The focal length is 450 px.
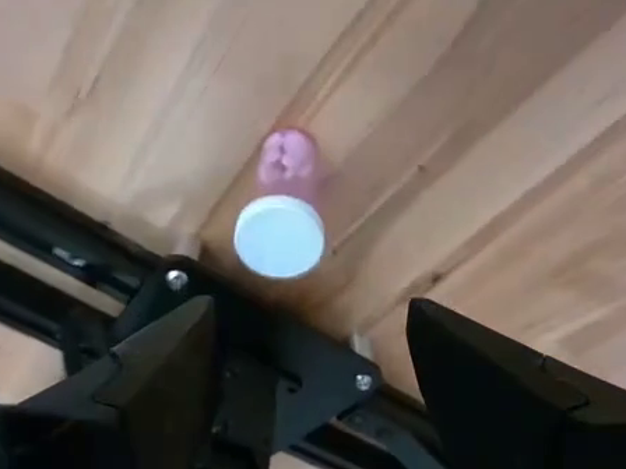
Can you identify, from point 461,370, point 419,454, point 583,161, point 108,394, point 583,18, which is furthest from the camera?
point 419,454

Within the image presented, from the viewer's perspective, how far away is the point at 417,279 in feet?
0.705

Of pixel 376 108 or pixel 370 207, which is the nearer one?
pixel 376 108

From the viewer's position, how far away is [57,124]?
0.545ft

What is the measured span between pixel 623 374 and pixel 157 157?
0.878ft

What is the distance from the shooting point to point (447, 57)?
0.517ft

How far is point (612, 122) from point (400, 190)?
7.9 centimetres

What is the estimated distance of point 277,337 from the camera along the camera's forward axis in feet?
0.691

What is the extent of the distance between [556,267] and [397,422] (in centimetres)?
11.2

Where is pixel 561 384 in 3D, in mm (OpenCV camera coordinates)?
(35, 22, 67)

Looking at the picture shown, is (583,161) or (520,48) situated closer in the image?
(520,48)

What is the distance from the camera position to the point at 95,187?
0.182 m

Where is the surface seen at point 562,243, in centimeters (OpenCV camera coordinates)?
(10.8, 0.4, 20.4)

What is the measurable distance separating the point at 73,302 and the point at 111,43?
4.66 inches

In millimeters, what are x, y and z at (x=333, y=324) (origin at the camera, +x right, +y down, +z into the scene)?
(10, 46, 231)

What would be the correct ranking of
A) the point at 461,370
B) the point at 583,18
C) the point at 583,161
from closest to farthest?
the point at 461,370 < the point at 583,18 < the point at 583,161

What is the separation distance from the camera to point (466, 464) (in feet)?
0.272

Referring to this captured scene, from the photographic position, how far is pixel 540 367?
7.3cm

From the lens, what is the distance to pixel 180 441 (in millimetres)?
77

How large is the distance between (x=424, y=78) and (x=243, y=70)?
63 millimetres

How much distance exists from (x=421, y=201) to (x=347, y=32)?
74 mm

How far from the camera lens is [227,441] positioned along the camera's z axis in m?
0.169

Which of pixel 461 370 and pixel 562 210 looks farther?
pixel 562 210
